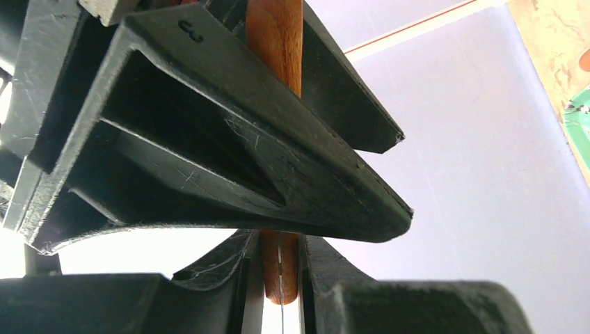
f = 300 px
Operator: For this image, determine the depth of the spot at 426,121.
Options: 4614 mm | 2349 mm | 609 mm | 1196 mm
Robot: 609 mm
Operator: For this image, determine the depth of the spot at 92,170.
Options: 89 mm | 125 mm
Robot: 89 mm
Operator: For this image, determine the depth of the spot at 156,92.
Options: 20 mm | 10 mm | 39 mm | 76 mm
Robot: 76 mm
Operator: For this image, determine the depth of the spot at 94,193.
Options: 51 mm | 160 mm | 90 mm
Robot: 90 mm
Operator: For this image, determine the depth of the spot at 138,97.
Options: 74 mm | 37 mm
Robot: 74 mm
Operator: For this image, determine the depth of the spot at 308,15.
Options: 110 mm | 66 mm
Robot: 110 mm
